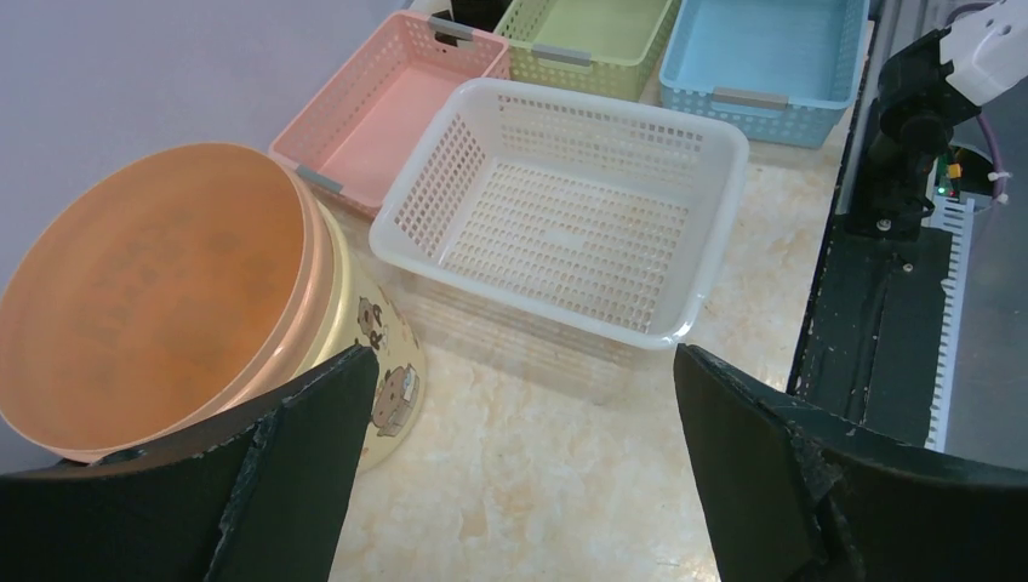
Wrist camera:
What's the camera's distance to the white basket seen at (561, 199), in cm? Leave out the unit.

66.5

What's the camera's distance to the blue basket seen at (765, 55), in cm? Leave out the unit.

70.5

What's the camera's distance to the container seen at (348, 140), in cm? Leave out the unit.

77.5

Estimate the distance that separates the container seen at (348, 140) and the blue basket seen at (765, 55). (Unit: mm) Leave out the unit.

600

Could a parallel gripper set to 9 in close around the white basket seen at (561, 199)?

nope

